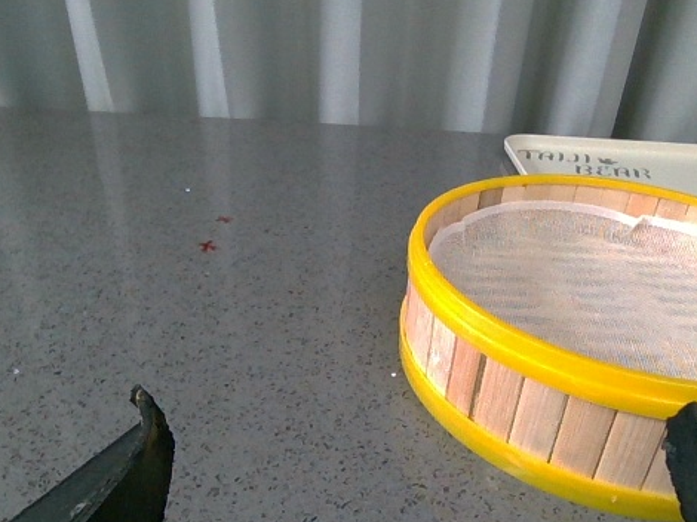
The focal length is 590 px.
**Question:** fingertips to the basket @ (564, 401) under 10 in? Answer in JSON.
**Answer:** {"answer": true}

